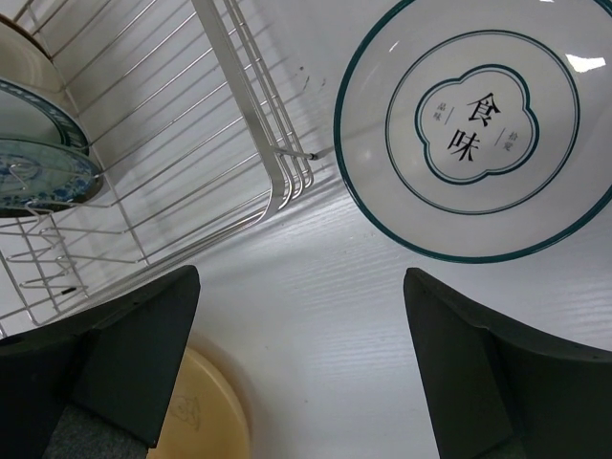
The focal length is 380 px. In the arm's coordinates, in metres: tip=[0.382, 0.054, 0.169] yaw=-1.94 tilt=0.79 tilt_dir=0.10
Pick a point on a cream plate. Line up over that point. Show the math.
Cream plate: pixel (472, 119)
Going straight down, the gripper lands at: (385, 221)
Gap right in the picture ≈ 0.053 m
Gap up in the picture ≈ 0.071 m
Picture right, in the arm's axes = (cos(yaw), sin(yaw)) = (cos(-1.94), sin(-1.94)) = (-0.361, -0.933)
Picture up, in the arm's axes = (-sin(yaw), cos(yaw)) = (0.933, -0.361)
Move = gap right · picture right + gap up · picture up = 0.053 · (-0.361, -0.933) + 0.071 · (0.933, -0.361) = (0.047, -0.075) m
Goal = tip + move = (0.382, 0.054) + (0.047, -0.075) = (0.429, -0.021) m
Length of the move = √(0.047² + (-0.075)²) = 0.089 m
Lined up to begin with (within 0.02 m)? 0.089 ≥ 0.02, so no
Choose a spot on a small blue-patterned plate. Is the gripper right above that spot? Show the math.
Small blue-patterned plate: pixel (43, 176)
Going straight down, the gripper lands at: (385, 221)
Gap right in the picture ≈ -0.309 m
Gap up in the picture ≈ 0.028 m
Picture right, in the arm's axes = (cos(yaw), sin(yaw)) = (cos(-1.94), sin(-1.94)) = (-0.361, -0.933)
Picture up, in the arm's axes = (-sin(yaw), cos(yaw)) = (0.933, -0.361)
Move = gap right · picture right + gap up · picture up = -0.309 · (-0.361, -0.933) + 0.028 · (0.933, -0.361) = (0.138, 0.278) m
Goal = tip + move = (0.382, 0.054) + (0.138, 0.278) = (0.520, 0.332) m
Length of the move = √(0.138² + 0.278²) = 0.310 m
Lined up (within 0.02 m)? 0.310 ≥ 0.02, so no
